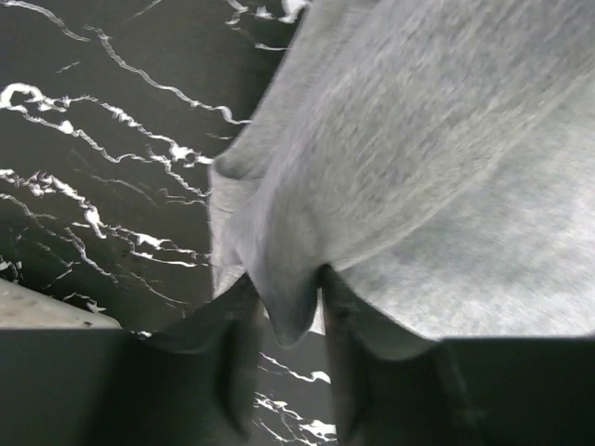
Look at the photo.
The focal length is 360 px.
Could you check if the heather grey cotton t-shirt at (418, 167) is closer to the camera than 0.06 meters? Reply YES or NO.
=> NO
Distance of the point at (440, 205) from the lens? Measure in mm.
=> 132 millimeters or so.
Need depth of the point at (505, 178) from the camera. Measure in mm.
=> That's 125 millimeters.
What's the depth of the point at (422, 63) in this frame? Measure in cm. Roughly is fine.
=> Its depth is about 10 centimeters.
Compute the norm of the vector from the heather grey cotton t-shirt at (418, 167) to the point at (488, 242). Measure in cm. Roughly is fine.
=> approx 5 centimeters
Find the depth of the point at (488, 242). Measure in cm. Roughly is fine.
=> About 14 centimeters from the camera.
